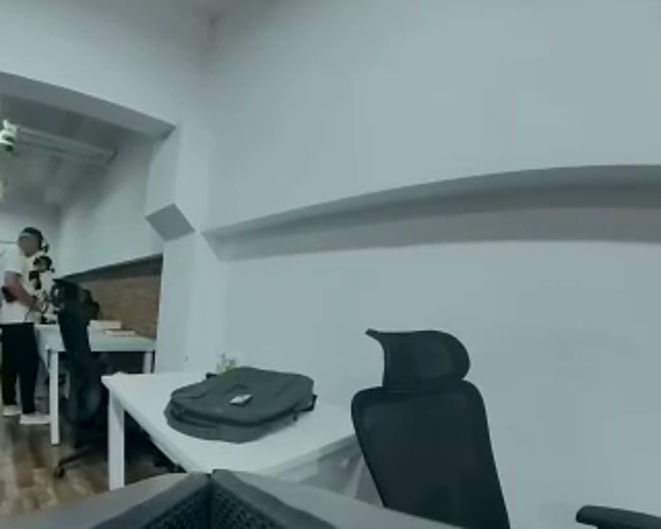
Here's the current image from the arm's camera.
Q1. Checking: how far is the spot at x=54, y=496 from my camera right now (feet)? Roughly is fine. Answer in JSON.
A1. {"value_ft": 3}

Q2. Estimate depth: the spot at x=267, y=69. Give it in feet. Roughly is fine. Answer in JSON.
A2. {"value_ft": 5}

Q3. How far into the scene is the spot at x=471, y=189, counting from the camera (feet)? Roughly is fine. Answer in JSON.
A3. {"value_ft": 3}

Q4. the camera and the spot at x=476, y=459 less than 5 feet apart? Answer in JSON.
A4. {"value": true}

